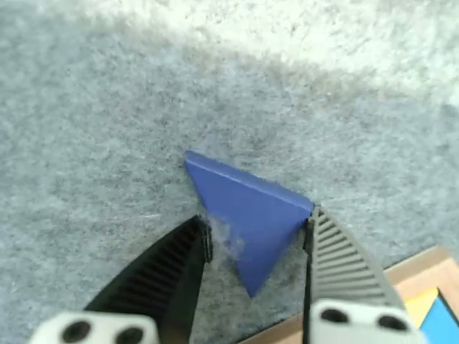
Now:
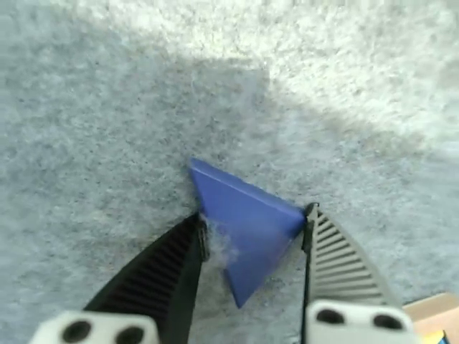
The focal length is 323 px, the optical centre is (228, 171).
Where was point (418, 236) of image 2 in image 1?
[390, 185]
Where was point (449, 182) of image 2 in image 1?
[412, 119]
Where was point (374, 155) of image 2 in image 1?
[323, 99]
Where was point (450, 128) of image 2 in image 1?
[401, 57]
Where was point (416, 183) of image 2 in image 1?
[375, 125]
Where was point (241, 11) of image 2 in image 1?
out of view
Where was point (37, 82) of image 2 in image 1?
out of view
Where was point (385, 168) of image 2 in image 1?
[338, 112]
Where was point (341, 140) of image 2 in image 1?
[284, 87]
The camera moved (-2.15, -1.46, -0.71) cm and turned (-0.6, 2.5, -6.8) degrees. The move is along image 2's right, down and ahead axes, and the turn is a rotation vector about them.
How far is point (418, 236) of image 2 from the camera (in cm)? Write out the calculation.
In image 1: (390, 185)
Lens distortion: small
Corrected for the turn = (390, 185) rotated by (0.6, -2.5, 6.8) degrees = (370, 199)
Disparity in x = 370 - 418 = -48 px
Pixels from centre = 370 - 228 = 142 px
Depth = (focal length * move right - pixels from centre * move ahead) / disparity = (323 * (-2.15) - 142 * (-0.71)) / (-48) = (-694.45 - (-100.82)) / (-48) = -593.63 / (-48) = 12.4 cm
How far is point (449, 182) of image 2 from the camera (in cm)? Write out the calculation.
In image 1: (412, 119)
Lens distortion: small
Corrected for the turn = (412, 119) rotated by (0.6, -2.5, 6.8) degrees = (399, 138)
Disparity in x = 399 - 449 = -50 px
Pixels from centre = 399 - 228 = 171 px
Depth = (focal length * move right - pixels from centre * move ahead) / disparity = (323 * (-2.15) - 171 * (-0.71)) / (-50) = (-694.45 - (-121.41)) / (-50) = -573.04 / (-50) = 11.5 cm
